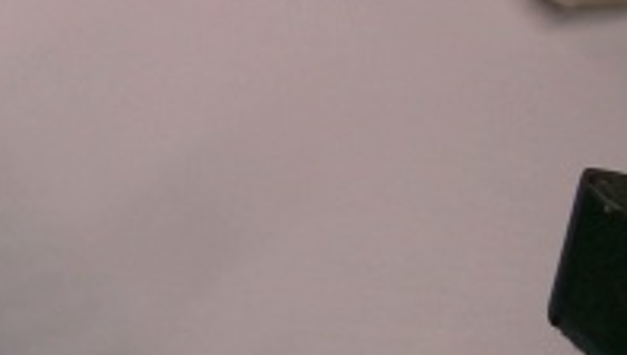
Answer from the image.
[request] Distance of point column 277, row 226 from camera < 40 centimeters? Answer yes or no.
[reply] Yes.
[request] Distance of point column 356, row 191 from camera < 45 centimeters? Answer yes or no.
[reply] Yes.
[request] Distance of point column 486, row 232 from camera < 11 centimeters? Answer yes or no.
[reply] No.
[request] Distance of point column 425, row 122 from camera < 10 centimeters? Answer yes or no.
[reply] No.
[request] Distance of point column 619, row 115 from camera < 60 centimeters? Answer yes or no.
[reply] Yes.
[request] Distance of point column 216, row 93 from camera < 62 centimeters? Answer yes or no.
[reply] Yes.
